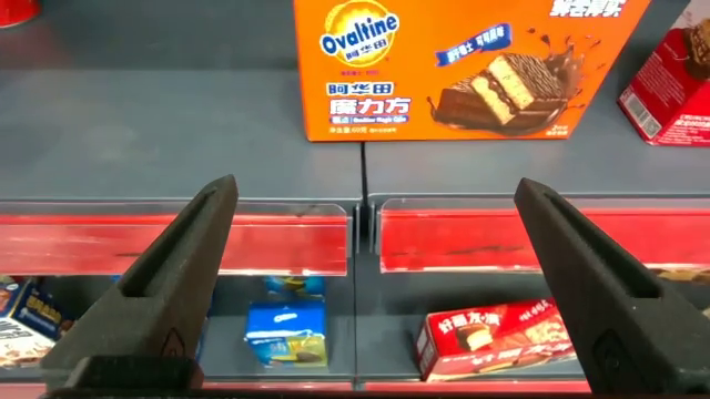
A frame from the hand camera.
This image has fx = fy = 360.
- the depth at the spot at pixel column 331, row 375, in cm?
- 54.7 cm
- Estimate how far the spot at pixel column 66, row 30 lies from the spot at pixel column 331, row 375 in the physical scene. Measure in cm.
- 53.1 cm
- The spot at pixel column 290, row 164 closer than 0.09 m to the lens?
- No
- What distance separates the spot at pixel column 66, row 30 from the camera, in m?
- 0.342 m
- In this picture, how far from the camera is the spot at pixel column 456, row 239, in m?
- 0.212 m
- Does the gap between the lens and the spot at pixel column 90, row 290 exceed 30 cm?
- Yes
